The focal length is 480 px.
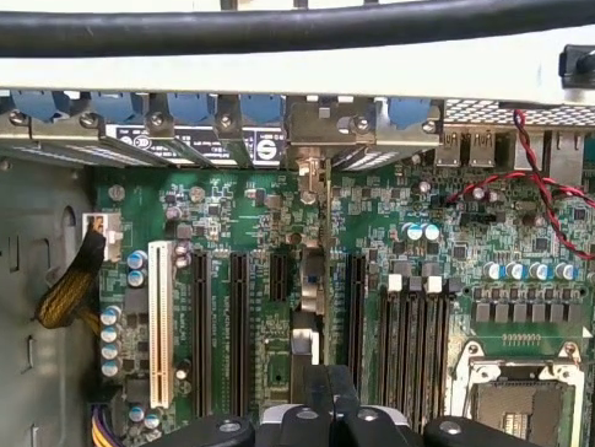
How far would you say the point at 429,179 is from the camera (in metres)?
0.260

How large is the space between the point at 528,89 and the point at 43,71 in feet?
0.337

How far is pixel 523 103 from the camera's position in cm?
11.1

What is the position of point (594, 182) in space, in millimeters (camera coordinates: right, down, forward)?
(162, -22, 266)

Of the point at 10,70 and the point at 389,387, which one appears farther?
the point at 389,387

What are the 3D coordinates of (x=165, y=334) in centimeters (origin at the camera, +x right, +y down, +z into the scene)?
(-6.8, 5.7, 24.3)

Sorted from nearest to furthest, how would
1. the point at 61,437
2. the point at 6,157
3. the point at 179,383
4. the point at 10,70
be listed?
the point at 10,70
the point at 6,157
the point at 61,437
the point at 179,383

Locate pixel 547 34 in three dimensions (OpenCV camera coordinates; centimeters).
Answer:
(5.4, -4.1, 10.7)

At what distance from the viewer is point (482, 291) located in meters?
0.264

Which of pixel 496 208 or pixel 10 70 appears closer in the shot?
pixel 10 70

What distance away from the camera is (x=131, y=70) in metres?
0.101

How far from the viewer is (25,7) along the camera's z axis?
262 mm

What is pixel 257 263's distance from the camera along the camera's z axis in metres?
0.258

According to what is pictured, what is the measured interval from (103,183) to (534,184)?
0.230 metres

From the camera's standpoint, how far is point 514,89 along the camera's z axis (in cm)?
10.7

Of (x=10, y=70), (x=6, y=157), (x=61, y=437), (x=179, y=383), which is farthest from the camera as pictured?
(x=179, y=383)

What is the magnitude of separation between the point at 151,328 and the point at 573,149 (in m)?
0.225

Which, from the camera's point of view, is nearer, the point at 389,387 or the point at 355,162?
the point at 355,162

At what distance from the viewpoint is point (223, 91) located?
10.3cm

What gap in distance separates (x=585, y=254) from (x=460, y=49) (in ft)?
0.685

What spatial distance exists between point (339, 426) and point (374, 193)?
6.35 inches

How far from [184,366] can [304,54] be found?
195 mm

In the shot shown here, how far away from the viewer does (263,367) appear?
0.849ft
